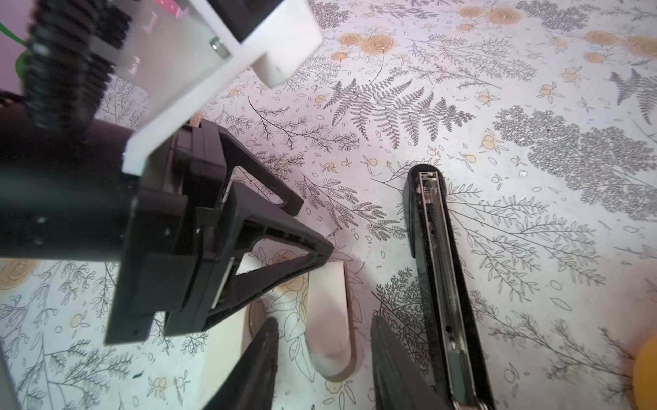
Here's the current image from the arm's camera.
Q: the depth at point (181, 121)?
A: Roughly 2.8 in.
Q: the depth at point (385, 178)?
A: Roughly 8.4 in.
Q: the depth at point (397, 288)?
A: Roughly 6.6 in.
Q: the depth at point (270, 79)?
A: Roughly 3.4 in.
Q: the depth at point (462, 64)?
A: Roughly 10.8 in.
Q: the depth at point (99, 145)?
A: Roughly 3.3 in.
